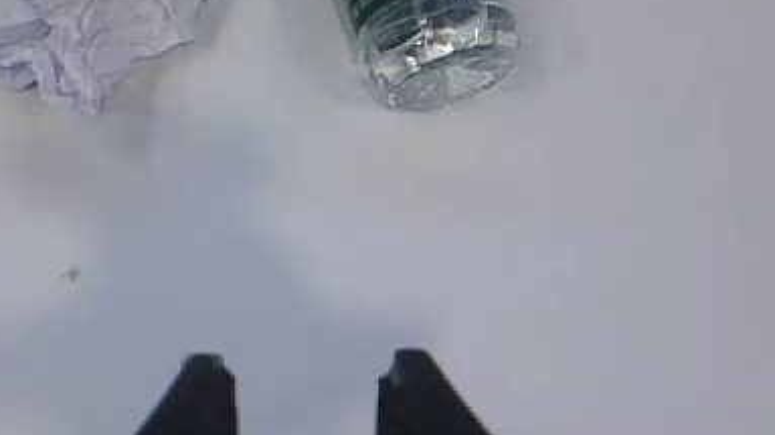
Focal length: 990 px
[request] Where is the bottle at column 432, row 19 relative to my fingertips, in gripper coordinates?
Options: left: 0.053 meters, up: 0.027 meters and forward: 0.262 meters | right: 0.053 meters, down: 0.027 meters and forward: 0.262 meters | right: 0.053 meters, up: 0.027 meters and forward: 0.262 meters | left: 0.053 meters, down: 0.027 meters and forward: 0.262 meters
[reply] right: 0.053 meters, down: 0.027 meters and forward: 0.262 meters
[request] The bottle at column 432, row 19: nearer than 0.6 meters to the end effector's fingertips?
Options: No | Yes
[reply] Yes
